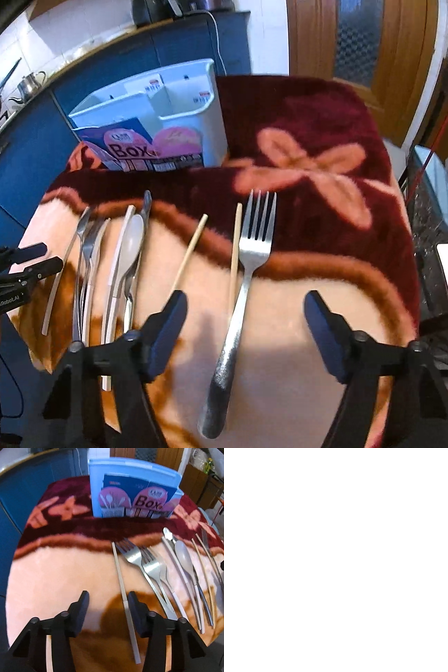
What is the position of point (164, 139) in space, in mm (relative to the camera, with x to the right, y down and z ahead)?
(-62, -87, 199)

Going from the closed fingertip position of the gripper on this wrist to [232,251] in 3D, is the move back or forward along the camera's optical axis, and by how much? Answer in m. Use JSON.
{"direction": "forward", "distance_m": 0.044}

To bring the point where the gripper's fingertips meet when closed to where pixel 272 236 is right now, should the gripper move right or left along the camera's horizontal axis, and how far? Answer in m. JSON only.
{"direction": "right", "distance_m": 0.026}

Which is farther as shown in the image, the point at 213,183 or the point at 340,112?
the point at 340,112

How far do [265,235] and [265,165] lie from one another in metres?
0.109

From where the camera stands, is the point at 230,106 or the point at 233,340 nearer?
the point at 233,340

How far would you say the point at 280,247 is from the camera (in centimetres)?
16.5

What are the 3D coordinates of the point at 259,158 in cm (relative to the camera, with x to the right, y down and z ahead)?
(4.3, -8.2, 25.1)

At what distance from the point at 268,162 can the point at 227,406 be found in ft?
0.826

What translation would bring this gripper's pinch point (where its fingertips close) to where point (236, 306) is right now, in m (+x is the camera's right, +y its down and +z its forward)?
(-0.004, 0.014, 0.019)

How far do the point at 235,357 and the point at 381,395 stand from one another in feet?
0.404

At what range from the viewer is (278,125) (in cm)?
25.8

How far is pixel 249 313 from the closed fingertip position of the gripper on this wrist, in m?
0.027

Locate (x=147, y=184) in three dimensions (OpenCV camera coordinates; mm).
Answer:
(-92, -48, 238)

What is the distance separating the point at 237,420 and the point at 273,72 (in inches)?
65.66

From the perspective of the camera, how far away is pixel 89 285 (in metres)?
0.177

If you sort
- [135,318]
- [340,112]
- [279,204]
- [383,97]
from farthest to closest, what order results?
[383,97] → [340,112] → [279,204] → [135,318]

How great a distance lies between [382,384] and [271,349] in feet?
0.327

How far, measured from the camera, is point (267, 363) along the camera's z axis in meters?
0.121

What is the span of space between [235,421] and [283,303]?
0.098 meters

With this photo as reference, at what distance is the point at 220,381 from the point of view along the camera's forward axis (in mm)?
116

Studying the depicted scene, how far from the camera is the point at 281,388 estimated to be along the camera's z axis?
10.9 centimetres

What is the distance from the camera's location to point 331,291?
138 mm

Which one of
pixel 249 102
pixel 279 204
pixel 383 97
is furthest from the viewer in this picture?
pixel 383 97

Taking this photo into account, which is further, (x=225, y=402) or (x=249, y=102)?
(x=249, y=102)

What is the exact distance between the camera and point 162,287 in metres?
0.168

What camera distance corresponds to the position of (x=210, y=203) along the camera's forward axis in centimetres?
20.4
